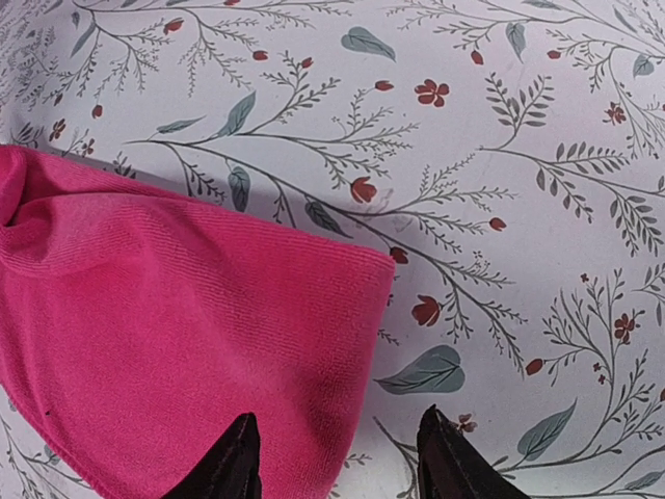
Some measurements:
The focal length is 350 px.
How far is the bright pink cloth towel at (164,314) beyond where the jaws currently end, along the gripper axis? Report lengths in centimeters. Close to 3.9 centimeters.
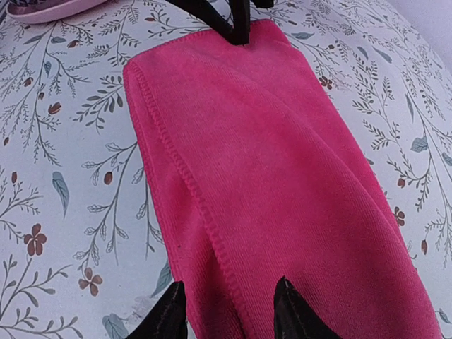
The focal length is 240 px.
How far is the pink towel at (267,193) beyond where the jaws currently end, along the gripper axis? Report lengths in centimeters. Close to 5.1 centimeters.
